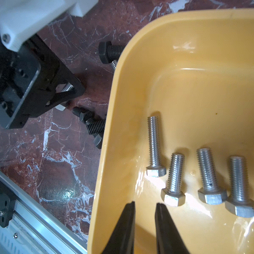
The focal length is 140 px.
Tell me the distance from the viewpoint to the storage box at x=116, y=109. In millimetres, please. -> 129
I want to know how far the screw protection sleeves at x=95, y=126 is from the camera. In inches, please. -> 7.3
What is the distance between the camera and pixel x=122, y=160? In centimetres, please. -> 15.7
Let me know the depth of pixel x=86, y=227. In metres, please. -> 0.233
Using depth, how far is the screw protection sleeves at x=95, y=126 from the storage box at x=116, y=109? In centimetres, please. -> 6.4
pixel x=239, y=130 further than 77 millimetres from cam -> Yes.
